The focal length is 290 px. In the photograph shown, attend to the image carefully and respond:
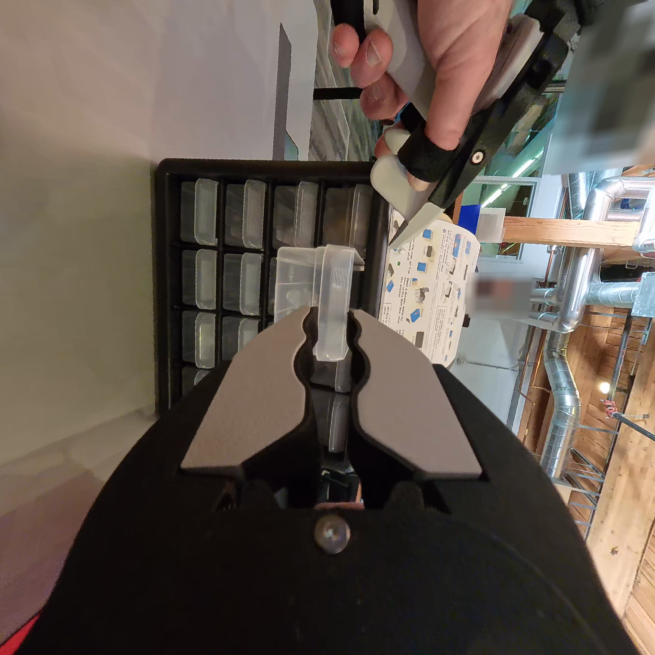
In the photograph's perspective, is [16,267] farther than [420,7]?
Yes

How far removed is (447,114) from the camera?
0.170 m

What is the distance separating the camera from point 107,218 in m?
0.233

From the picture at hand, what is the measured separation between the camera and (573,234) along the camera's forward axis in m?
2.371

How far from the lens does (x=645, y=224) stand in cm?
207.4

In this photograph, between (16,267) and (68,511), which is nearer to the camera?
(16,267)

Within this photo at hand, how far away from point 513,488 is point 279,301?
11.1cm

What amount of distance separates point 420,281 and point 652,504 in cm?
376.3

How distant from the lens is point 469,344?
4.491m

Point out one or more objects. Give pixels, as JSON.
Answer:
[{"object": "clear drawer", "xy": [303, 284]}]

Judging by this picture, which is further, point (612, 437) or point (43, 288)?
point (612, 437)

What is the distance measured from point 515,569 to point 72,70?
32.6cm

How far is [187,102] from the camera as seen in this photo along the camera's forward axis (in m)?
0.299

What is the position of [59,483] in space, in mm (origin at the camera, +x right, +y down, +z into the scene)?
(-202, 118, 219)

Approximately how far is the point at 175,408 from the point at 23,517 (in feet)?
0.772

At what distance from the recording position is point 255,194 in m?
0.252

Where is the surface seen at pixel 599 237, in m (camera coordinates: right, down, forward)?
(2.191, -0.719, 2.324)

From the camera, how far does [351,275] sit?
0.129 meters
